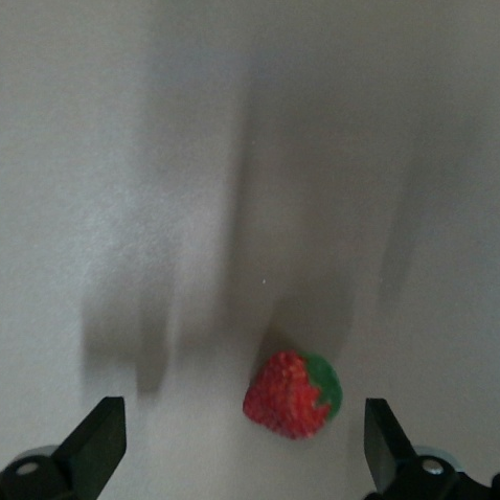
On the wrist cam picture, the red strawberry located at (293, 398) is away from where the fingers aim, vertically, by 0.7 centimetres up.
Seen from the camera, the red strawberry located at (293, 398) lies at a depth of 15.6 centimetres.
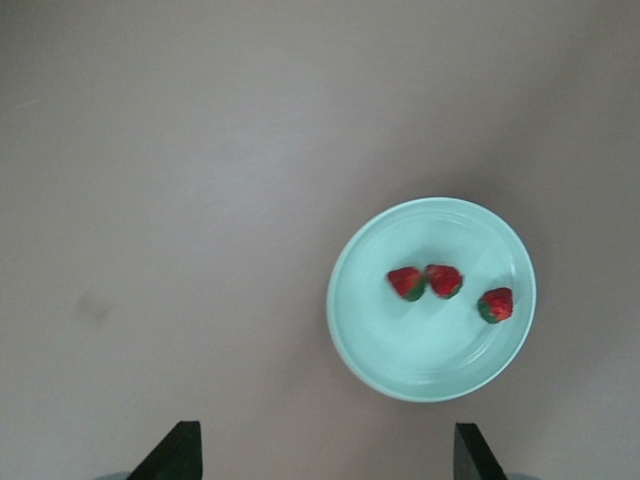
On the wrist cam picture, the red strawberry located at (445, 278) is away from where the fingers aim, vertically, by 3.3 centimetres up.
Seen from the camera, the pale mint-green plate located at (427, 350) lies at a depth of 43.4 centimetres.
